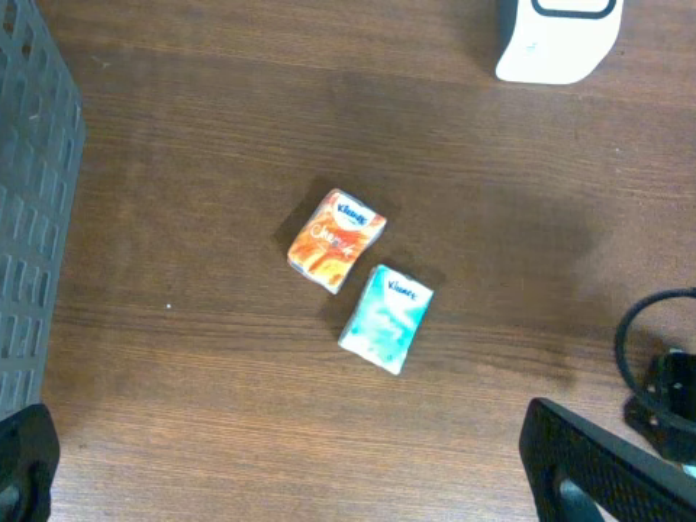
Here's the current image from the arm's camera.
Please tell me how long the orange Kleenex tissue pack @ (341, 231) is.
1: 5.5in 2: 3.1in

2

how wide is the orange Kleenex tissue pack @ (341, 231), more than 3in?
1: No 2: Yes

1

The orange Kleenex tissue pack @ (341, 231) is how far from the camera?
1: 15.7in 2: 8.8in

1

